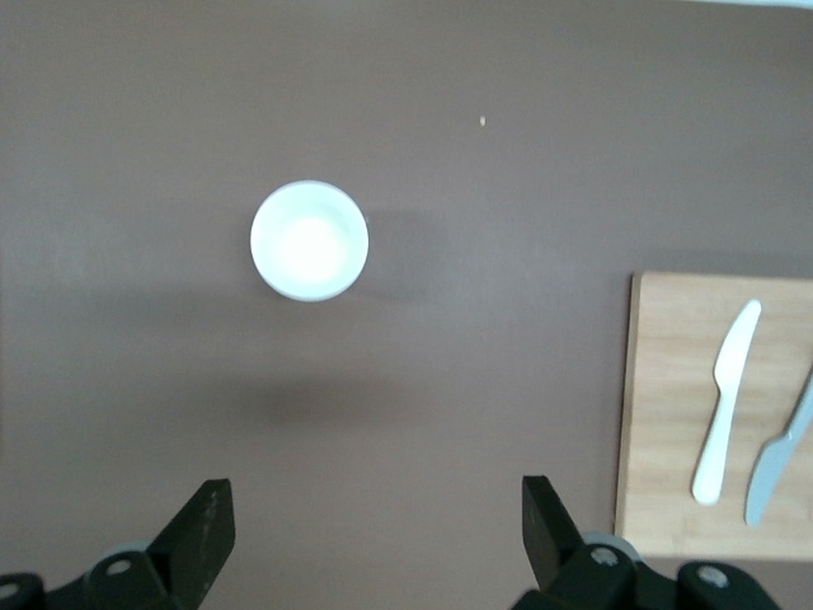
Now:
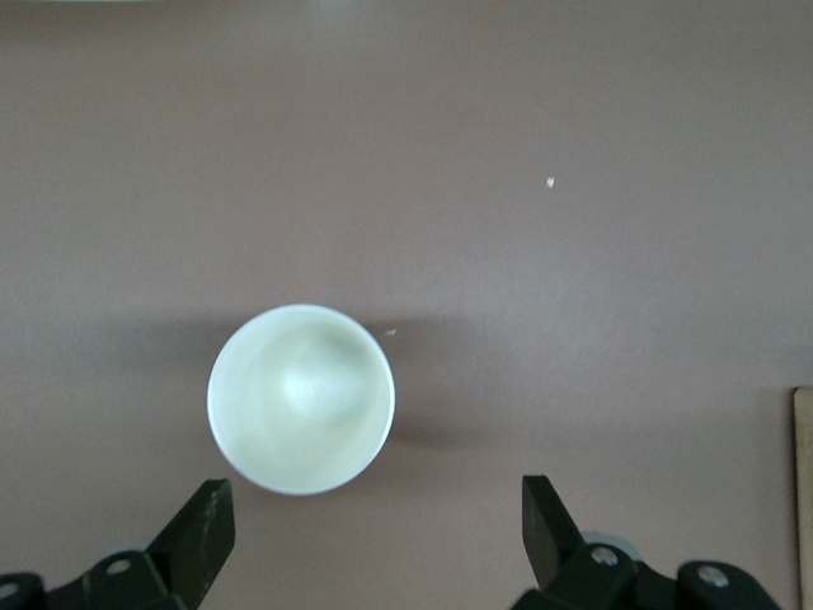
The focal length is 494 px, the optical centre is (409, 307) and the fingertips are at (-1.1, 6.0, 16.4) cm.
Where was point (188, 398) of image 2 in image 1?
[222, 271]
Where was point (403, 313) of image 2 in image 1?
[376, 207]
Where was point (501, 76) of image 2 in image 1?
[451, 41]
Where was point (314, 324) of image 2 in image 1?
[321, 198]
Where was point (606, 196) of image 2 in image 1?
[519, 133]
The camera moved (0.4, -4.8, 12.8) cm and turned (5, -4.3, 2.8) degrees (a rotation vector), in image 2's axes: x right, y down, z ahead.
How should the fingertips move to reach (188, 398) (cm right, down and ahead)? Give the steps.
In image 1: (222, 271)
Lens distortion: small
Corrected for the turn = (222, 271) rotated by (-5, 4.3, -2.8) degrees = (263, 323)
Disparity in x = 263 - 188 = 75 px
Pixels from centre = 263 - 409 = -146 px
Depth = (focal length · move right - pixels from centre · move ahead) / disparity = (494 · 0.4 - (-146) · 12.8) / 75 = (197.6 - (-1868.8)) / 75 = 2066.4 / 75 = 27.6 cm
Right of the camera ≈ -12.5 cm
Down from the camera ≈ 5.2 cm
Offset = (right, down, depth) - fingertips = (-12.5, 5.2, 27.6) - (-1.1, 6.0, 16.4) = (-11.4, -0.8, 11.2) cm
Is that point where the fingertips would close? no
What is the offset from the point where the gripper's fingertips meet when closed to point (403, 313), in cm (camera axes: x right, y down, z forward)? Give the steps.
In image 1: (376, 207)
Lens distortion: small
Corrected for the turn = (376, 207) rotated by (-5, 4.3, -2.8) degrees = (410, 252)
Disparity in y = 252 - 313 = -61 px
Pixels from centre = 252 - 307 = -55 px
Depth = (focal length · move down - pixels from centre · move ahead) / disparity = (494 · (-4.8) - (-55) · 12.8) / (-61) = (-2371.2 - (-704)) / (-61) = -1667.2 / (-61) = 27.3 cm
Right of the camera = (x - centre x) · depth / focal length = (403 - 409) · 27.3 / 494 = -0.3 cm
Down from the camera = (y - centre y) · depth / focal length = (313 - 307) · 27.3 / 494 = 0.3 cm
Offset = (right, down, depth) - fingertips = (-0.3, 0.3, 27.3) - (-1.1, 6.0, 16.4) = (0.8, -5.7, 10.9) cm
Is that point where the fingertips would close? no
